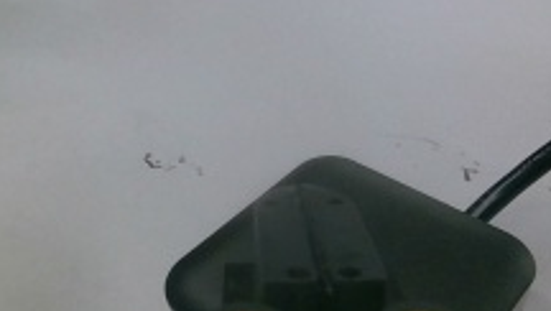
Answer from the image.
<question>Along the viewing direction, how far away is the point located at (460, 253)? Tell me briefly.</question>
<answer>Estimated at 11.3 cm.</answer>
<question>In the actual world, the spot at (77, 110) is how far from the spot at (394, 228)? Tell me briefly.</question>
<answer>Looks like 20.6 cm.</answer>
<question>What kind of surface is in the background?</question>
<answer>A plain, pale grey or white surface</answer>
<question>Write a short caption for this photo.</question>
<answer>A dark, glossy object with rounded corners lies on a pale surface beside a black cable.</answer>
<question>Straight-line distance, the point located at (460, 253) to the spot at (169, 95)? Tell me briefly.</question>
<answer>Roughly 19.6 cm in a straight line.</answer>
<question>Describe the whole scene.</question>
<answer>A dark, shiny object with rounded corners sits at the bottom of the view, partly cut off by the edge, with a reflection showing on its top. A black cable runs from behind it toward the right edge. The pale surface around it is mostly bare, apart from a few small dark scuff marks.</answer>
